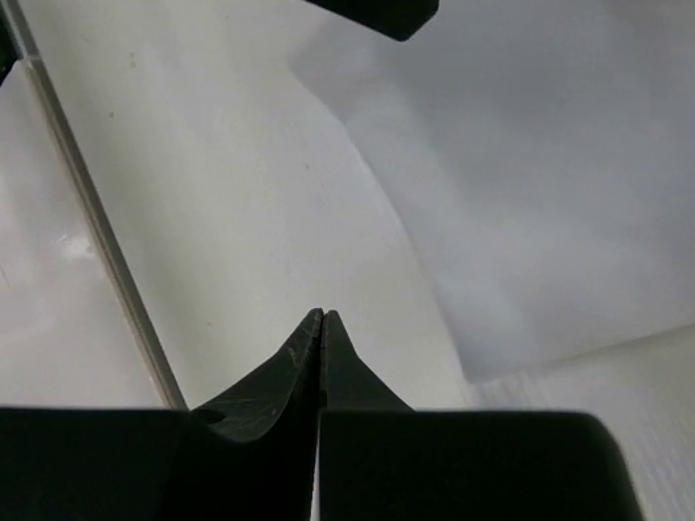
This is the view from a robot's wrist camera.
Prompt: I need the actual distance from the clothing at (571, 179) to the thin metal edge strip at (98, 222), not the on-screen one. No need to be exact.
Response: 12 inches

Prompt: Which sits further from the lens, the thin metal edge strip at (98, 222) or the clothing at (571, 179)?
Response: the thin metal edge strip

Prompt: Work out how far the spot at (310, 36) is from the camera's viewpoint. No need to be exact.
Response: 9 inches

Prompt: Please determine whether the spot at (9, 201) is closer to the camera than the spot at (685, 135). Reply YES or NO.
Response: NO

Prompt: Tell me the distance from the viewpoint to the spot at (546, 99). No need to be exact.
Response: 7 inches

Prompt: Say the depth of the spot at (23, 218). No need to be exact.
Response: 16 inches

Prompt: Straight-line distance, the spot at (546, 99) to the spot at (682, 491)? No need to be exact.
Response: 6 inches

